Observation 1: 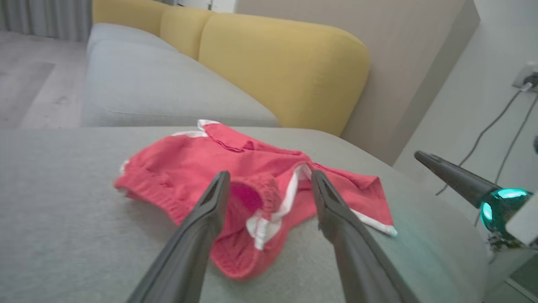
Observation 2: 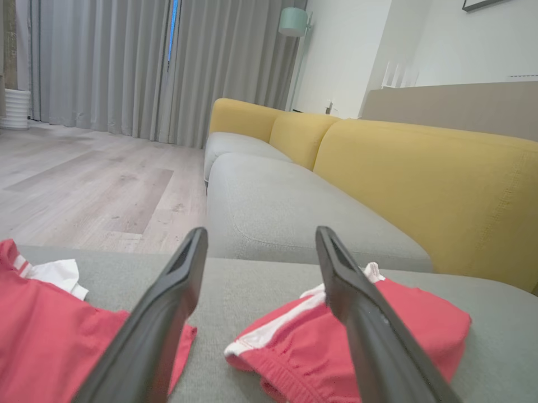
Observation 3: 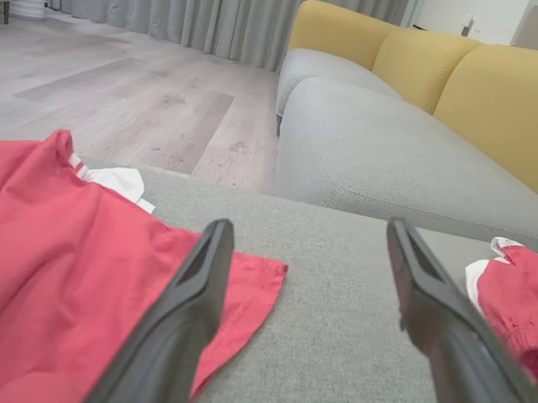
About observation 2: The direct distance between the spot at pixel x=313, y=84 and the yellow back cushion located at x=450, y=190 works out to 2277 mm.
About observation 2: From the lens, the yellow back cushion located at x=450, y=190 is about 776 mm away.
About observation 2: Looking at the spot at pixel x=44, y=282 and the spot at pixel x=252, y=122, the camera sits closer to the spot at pixel x=44, y=282.
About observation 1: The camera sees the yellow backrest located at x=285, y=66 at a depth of 782 mm.
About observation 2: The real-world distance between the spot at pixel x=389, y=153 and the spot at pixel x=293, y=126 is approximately 1191 mm.
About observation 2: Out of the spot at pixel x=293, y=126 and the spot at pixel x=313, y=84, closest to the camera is the spot at pixel x=293, y=126.
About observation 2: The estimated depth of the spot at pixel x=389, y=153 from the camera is 1056 mm.
